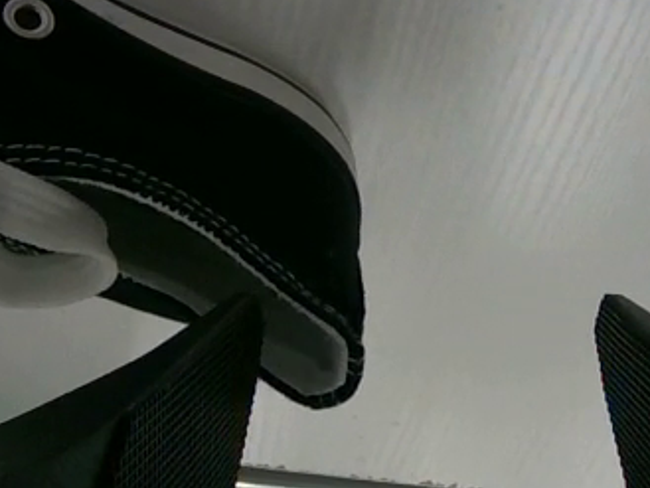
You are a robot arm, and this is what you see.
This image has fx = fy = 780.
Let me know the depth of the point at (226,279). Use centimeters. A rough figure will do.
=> Roughly 16 centimeters
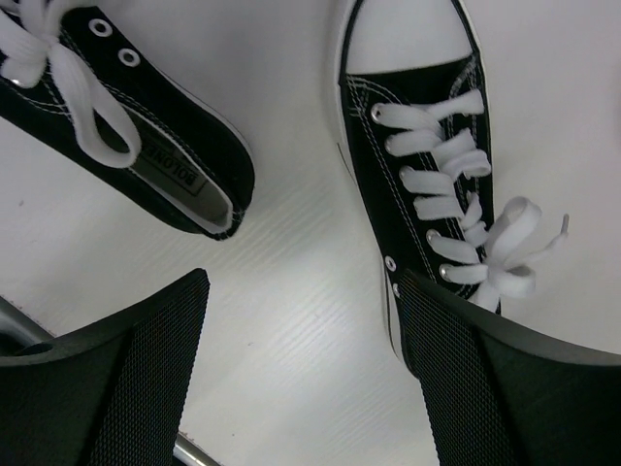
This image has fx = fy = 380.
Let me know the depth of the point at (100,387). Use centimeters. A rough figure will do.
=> Roughly 7 centimeters
